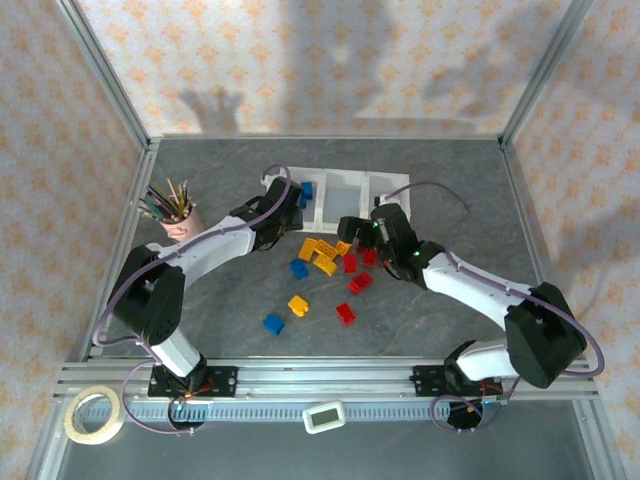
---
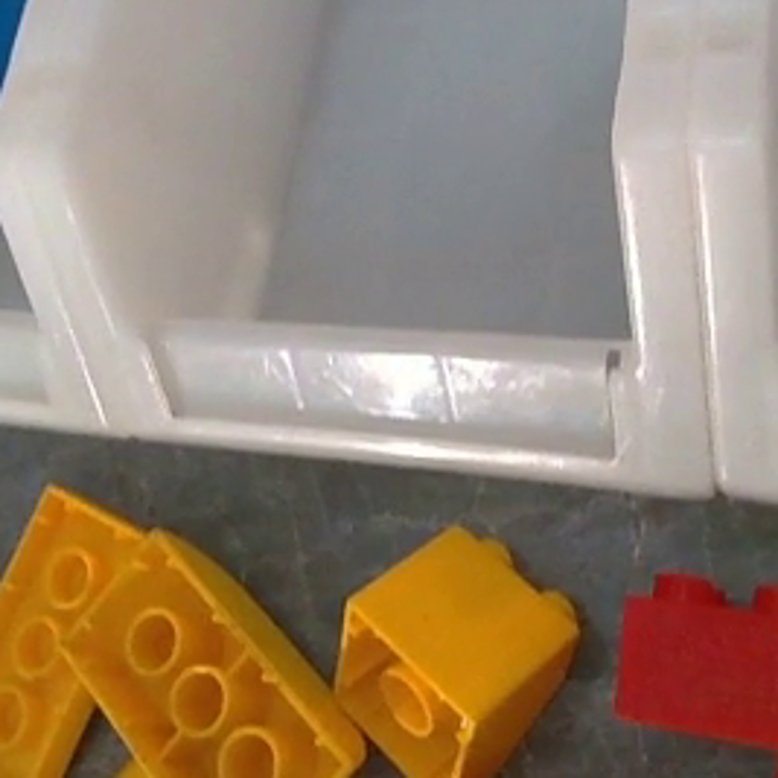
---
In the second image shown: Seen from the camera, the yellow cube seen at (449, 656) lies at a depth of 195 millimetres.
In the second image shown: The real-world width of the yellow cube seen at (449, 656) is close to 43 millimetres.
